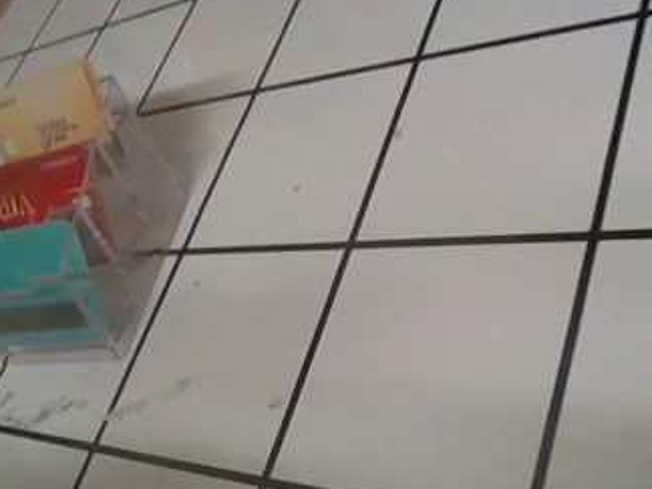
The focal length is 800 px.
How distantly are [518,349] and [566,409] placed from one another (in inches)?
1.08

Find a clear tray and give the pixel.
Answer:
(135, 238)

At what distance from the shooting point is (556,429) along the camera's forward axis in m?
0.227

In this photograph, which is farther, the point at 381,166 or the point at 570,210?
the point at 381,166

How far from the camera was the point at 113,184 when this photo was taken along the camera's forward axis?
0.372 metres

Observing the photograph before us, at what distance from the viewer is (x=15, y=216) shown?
40.2cm

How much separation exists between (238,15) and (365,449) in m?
0.310

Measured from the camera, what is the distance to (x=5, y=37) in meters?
0.707

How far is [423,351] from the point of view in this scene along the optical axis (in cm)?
27.0

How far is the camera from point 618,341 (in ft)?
0.764

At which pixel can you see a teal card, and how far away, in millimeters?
(27, 266), 370 millimeters

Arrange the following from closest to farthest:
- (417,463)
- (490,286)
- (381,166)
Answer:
(417,463), (490,286), (381,166)

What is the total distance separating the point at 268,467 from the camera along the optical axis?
278 millimetres

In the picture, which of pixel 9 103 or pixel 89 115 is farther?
pixel 9 103

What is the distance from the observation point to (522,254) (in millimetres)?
271

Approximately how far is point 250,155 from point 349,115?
0.056 meters

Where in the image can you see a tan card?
(49, 107)

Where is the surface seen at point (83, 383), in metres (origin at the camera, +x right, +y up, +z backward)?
(-0.113, -0.065, -0.367)

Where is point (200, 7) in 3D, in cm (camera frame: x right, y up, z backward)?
(-7.9, 15.0, -52.1)

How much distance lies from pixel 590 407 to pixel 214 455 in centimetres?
14.3

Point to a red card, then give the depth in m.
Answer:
[35,188], 0.389 m
